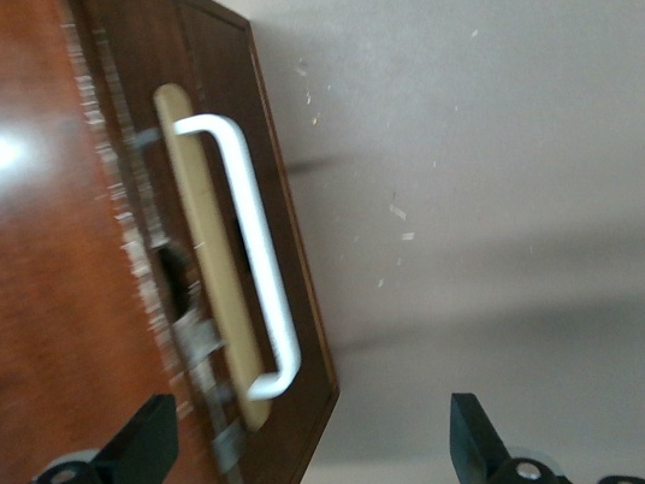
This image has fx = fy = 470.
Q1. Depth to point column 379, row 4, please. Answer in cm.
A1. 36.1 cm

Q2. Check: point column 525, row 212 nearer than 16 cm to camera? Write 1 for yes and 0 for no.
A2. 0

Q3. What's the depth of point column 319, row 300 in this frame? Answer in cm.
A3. 43.3 cm

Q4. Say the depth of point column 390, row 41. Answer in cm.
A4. 36.6 cm

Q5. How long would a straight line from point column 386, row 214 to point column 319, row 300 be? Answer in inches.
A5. 4.0 in

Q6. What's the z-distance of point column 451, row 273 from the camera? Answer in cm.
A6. 39.4 cm

